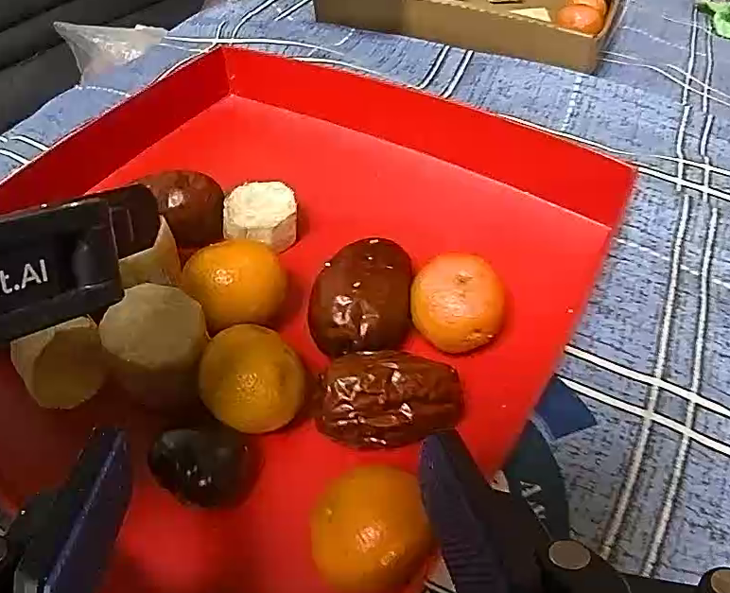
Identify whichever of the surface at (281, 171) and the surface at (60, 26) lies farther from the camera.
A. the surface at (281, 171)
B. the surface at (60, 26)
B.

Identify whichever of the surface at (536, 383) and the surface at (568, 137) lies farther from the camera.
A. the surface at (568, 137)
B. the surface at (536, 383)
A.

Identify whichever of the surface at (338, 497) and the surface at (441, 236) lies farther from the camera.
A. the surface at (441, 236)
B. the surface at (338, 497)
A.

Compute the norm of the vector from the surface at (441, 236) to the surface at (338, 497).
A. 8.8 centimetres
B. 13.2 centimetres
B.

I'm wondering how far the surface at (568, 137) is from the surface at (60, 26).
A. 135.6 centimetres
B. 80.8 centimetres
B.

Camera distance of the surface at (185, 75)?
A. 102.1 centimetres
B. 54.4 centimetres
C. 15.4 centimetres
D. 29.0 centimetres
D.

